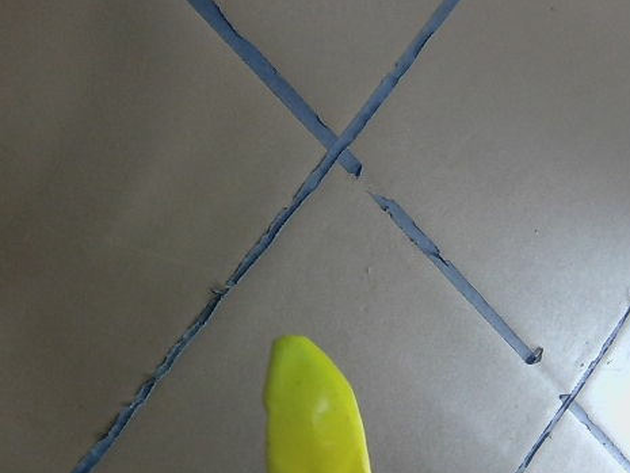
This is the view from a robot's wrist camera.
<question>What's the depth of the spot at <443, 441> in this frame in millimetres?</question>
<answer>roughly 528 mm</answer>
<question>Camera distance of the spot at <244, 117> in millimetres?</question>
<answer>roughly 341 mm</answer>
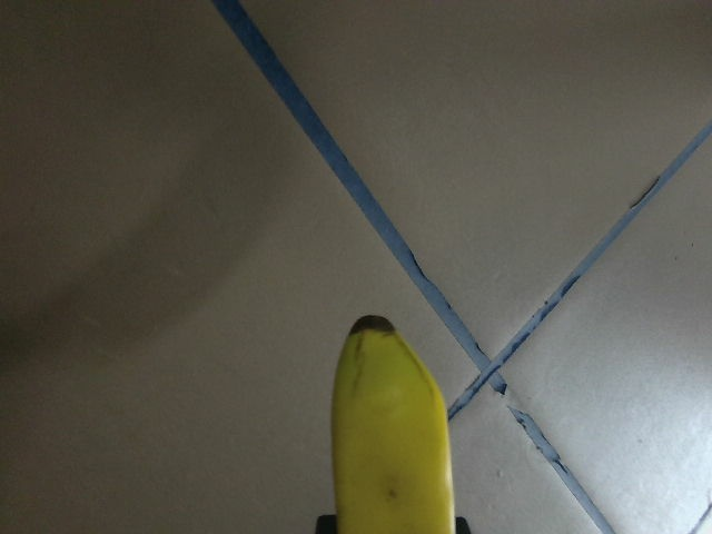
<question>What's the depth of the spot at <334, 322> in this frame in millimetres?</question>
<answer>roughly 294 mm</answer>
<question>Camera distance of the spot at <32, 150> in millimetres?</question>
<answer>roughly 210 mm</answer>
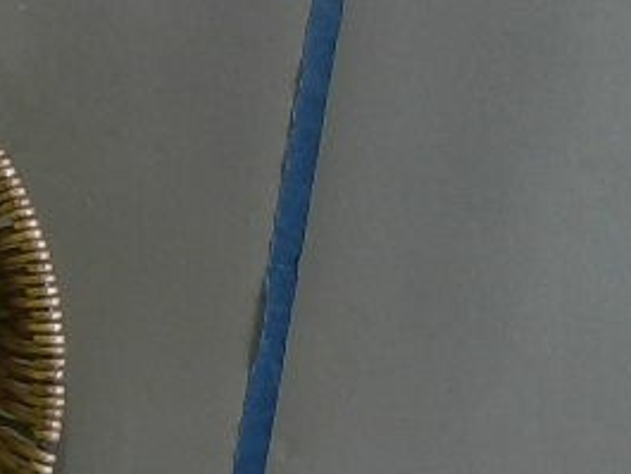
<question>What's the depth of the spot at <132, 396> in this frame in millimetres?</question>
<answer>roughly 355 mm</answer>
<question>Camera distance of the spot at <213, 437> in millimetres?</question>
<answer>roughly 358 mm</answer>
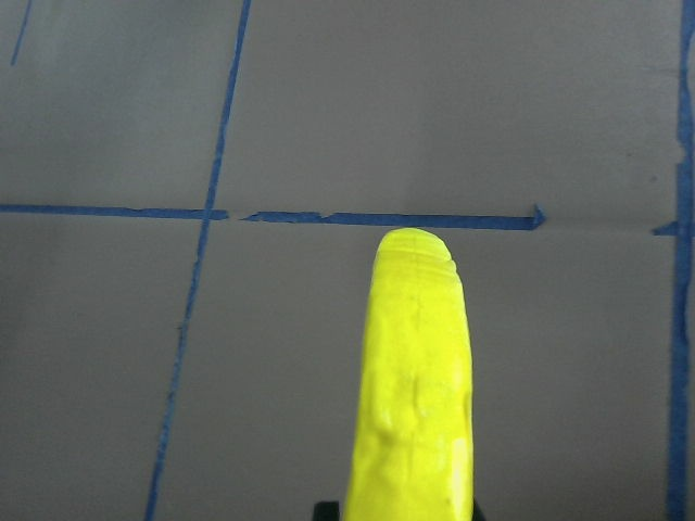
<question>What's the depth of the spot at <22, 77> in this frame in millimetres?</question>
<answer>roughly 683 mm</answer>
<question>Camera distance of the spot at <583, 497> in millimetres?</question>
<answer>roughly 317 mm</answer>
